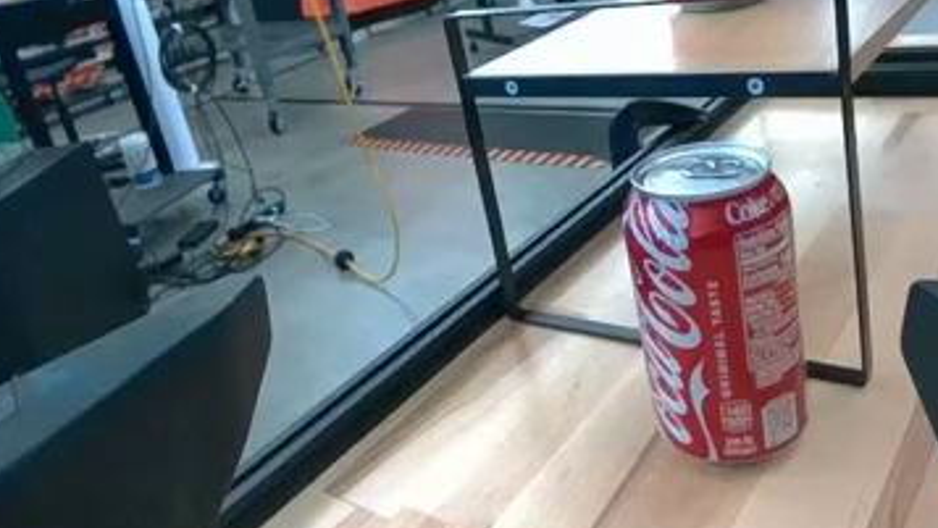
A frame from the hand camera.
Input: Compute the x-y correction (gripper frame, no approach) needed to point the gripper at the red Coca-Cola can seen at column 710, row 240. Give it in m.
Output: 0.061 right, 0.075 down
